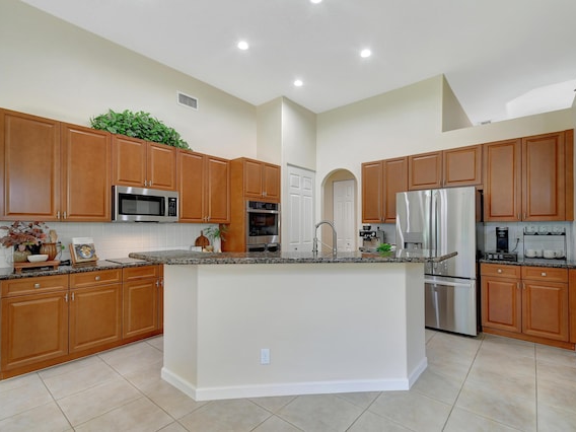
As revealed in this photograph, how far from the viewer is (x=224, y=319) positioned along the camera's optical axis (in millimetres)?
2264

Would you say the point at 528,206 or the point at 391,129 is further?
the point at 391,129

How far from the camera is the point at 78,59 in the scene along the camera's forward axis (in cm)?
344

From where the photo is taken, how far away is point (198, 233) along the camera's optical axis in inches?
180

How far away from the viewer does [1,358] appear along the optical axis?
249 centimetres

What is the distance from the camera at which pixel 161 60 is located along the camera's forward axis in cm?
414

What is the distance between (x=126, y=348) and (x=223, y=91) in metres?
4.05

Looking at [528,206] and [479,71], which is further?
[479,71]

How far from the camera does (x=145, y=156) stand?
365cm

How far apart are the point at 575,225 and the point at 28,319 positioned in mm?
5616

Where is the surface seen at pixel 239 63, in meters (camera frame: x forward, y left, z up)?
(4.20, 0.69, 2.18)

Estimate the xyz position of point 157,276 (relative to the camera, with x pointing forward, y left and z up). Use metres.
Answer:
(3.52, 1.55, -0.72)

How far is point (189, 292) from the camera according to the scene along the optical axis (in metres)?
2.30

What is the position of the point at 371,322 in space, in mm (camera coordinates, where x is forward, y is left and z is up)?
(2359, -671, -857)

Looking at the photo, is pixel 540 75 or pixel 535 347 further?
pixel 540 75

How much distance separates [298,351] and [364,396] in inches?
23.7

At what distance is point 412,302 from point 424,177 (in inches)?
98.8

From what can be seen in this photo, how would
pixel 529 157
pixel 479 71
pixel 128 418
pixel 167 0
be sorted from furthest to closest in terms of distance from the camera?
pixel 479 71 > pixel 529 157 > pixel 167 0 > pixel 128 418

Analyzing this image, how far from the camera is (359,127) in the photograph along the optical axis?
5.45 metres

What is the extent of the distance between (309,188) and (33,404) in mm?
4774

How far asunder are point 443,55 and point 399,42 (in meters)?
0.76

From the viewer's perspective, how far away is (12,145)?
272 cm

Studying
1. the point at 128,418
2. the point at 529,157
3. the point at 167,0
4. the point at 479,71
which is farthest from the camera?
the point at 479,71
